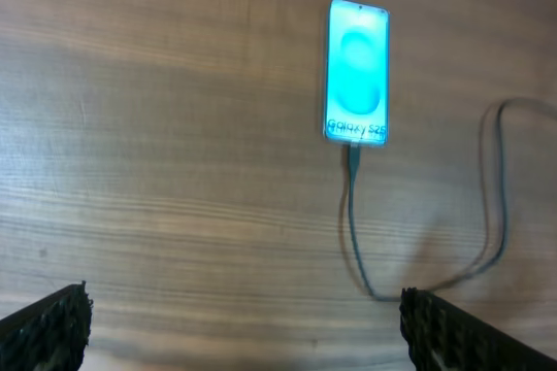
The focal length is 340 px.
The phone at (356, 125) sits 280 millimeters from the gripper's fingertips.
